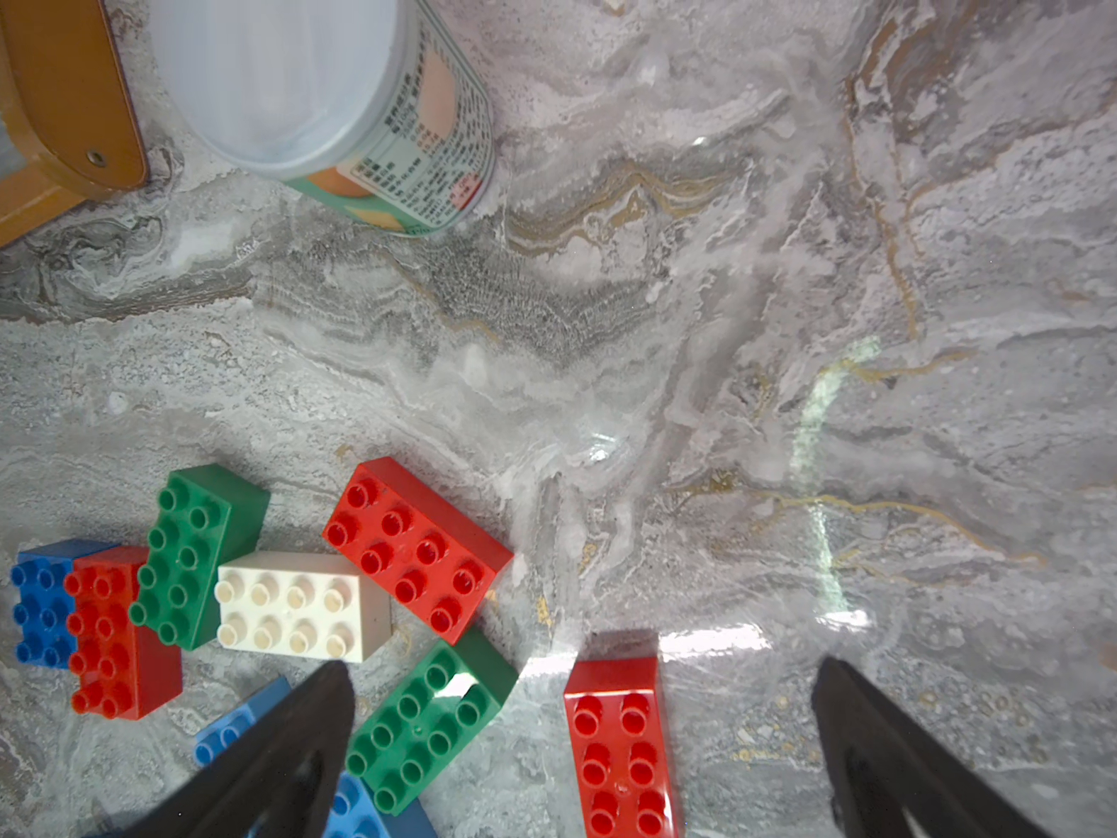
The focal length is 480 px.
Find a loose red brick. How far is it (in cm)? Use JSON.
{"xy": [625, 750], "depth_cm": 16.1}
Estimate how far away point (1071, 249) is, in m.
0.14
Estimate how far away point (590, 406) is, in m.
0.17
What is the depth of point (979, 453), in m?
0.15
